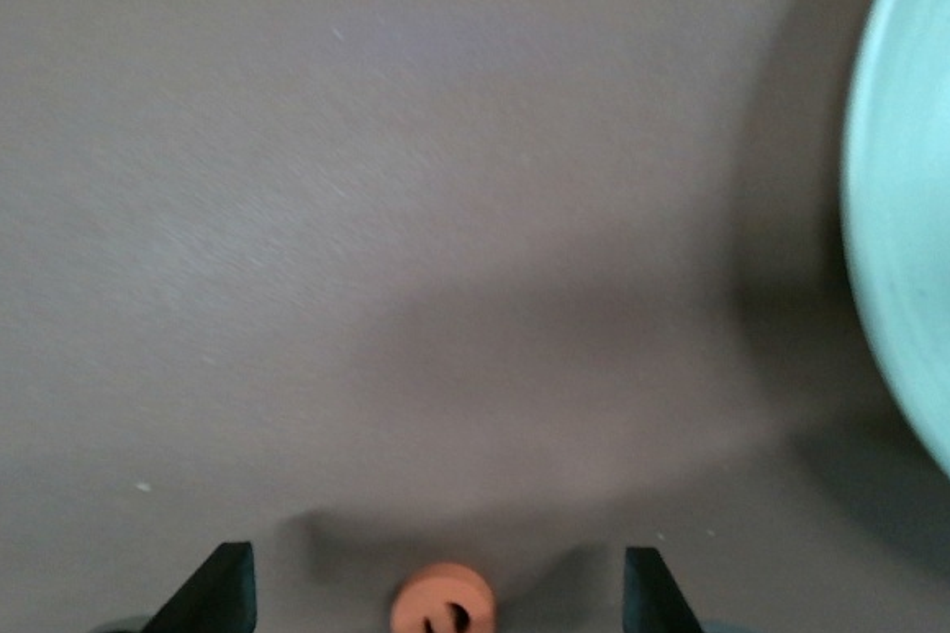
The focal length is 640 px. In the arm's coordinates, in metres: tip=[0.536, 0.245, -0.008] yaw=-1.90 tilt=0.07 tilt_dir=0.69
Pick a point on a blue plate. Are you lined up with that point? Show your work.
Blue plate: pixel (926, 156)
Spot straight below the gripper: (445, 561)
Gap right in the image ~ 0.111 m
Gap up in the image ~ 0.098 m
Image right, in the arm's axes = (cos(yaw), sin(yaw)) = (cos(-1.90), sin(-1.90)) = (-0.323, -0.946)
Image up, in the arm's axes = (-sin(yaw), cos(yaw)) = (0.946, -0.323)
Move = gap right * image right + gap up * image up = 0.111 * (-0.323, -0.946) + 0.098 * (0.946, -0.323) = (0.057, -0.137) m
Target = tip + move = (0.536, 0.245) + (0.057, -0.137) = (0.593, 0.108) m
Distance to move = sqrt(0.057**2 + (-0.137)**2) = 0.148 m
Lined up (within 0.02 m)? 0.148 >= 0.02, so no
